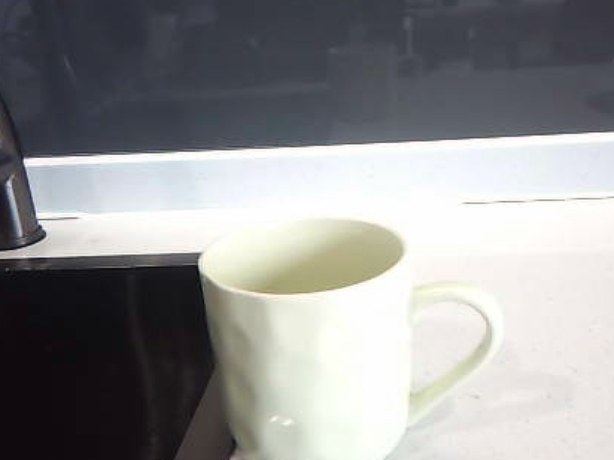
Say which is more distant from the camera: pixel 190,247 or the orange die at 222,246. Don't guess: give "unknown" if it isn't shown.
unknown

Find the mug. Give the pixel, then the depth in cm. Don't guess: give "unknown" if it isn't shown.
310,344, 25 centimeters

